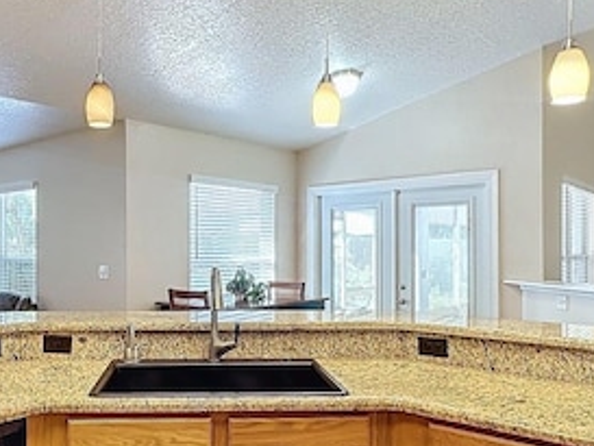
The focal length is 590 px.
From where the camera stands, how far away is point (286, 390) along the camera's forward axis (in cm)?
205

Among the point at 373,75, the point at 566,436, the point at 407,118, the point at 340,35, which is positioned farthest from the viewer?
the point at 407,118

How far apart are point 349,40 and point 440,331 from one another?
8.21 feet

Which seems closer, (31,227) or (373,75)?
(373,75)

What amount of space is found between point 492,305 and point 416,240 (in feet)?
3.08

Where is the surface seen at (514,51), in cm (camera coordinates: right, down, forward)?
(168, -136, 515)

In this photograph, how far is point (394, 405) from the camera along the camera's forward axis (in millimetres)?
1913

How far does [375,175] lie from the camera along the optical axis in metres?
6.26

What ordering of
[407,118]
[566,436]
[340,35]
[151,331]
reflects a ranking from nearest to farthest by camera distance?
[566,436] → [151,331] → [340,35] → [407,118]

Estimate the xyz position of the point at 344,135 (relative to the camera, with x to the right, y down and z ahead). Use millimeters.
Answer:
(452, -914, 6512)

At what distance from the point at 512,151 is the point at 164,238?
3140 mm

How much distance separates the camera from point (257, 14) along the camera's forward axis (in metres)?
3.71

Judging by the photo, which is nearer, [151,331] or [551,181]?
[151,331]

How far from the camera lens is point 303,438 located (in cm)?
190

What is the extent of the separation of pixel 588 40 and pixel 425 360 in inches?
139

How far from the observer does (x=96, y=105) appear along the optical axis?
240 cm

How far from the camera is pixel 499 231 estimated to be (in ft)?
18.0

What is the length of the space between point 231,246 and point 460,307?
2284mm

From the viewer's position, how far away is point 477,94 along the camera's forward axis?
18.5 feet

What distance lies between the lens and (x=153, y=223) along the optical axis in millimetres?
5380

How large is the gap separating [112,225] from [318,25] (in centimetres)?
257

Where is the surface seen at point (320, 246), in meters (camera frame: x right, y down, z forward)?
(0.22, 0.28, 6.74)

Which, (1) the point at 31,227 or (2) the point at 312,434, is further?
(1) the point at 31,227
